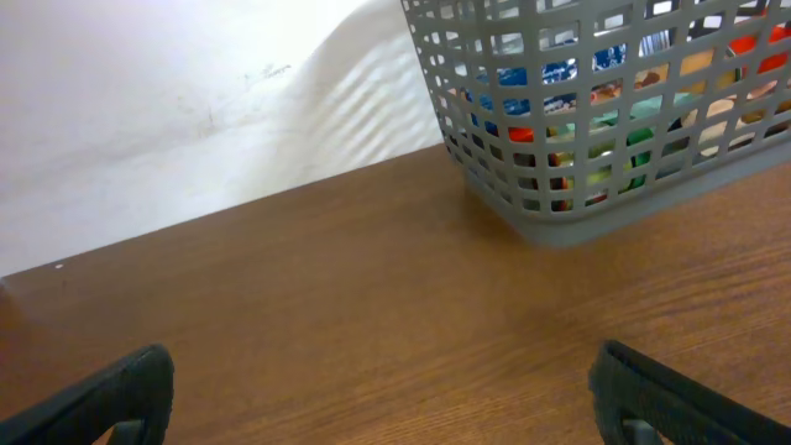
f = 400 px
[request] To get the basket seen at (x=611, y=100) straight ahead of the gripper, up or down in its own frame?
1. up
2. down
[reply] 1. up
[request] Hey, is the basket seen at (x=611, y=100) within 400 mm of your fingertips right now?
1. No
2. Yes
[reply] 2. Yes
